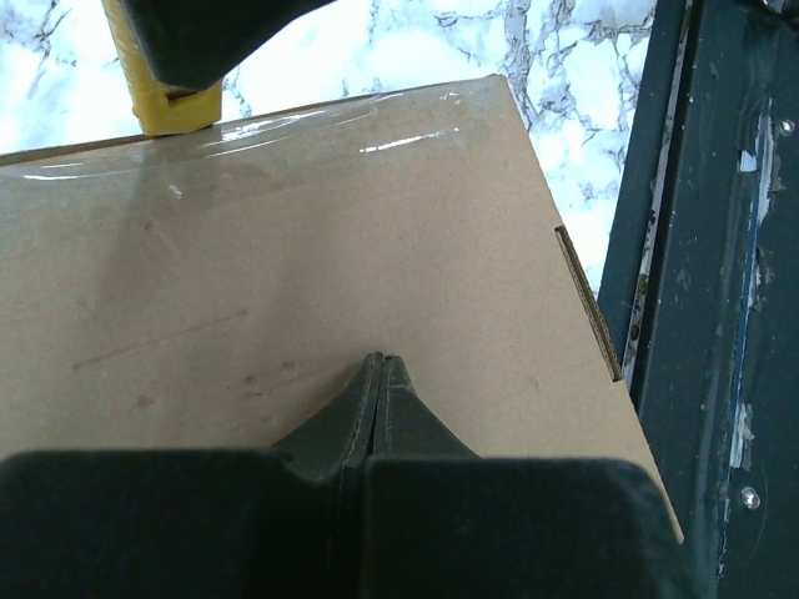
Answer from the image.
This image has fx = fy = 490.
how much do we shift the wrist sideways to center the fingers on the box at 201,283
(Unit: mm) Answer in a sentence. The side offset from the fingertips to the box at 201,283 works out to 52 mm to the left.
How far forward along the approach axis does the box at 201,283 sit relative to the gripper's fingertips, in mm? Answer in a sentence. The fingertips would draw even with the box at 201,283 after a forward move of 15 mm.
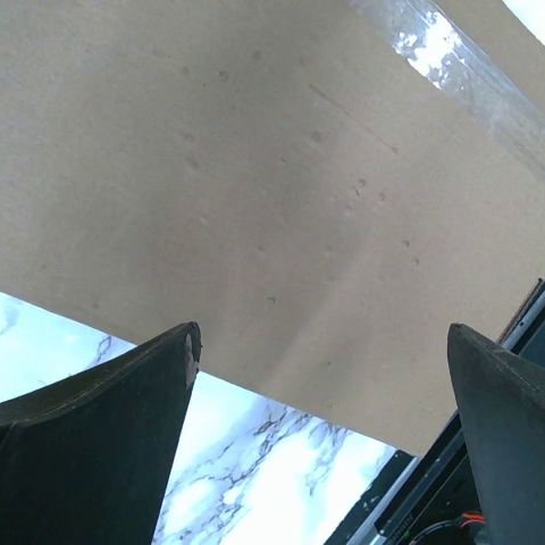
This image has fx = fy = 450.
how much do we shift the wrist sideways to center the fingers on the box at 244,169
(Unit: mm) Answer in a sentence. The side offset from the fingertips to the box at 244,169 works out to 31 mm to the left.
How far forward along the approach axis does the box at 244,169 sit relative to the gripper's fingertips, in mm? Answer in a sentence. The fingertips would draw even with the box at 244,169 after a forward move of 63 mm.
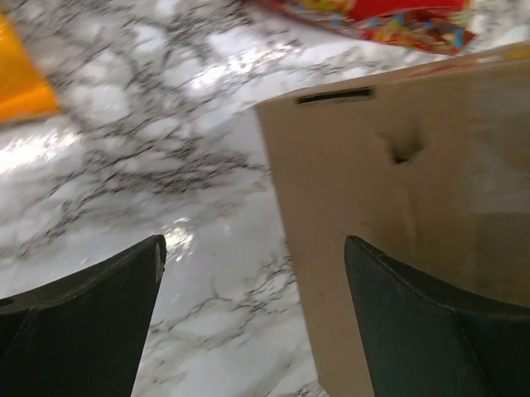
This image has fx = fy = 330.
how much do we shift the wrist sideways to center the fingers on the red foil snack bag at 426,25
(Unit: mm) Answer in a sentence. The side offset from the fingertips to the red foil snack bag at 426,25 works out to 123 mm to the right.
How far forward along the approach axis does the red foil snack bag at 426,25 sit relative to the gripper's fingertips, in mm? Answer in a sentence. The fingertips would draw even with the red foil snack bag at 426,25 after a forward move of 169 mm.
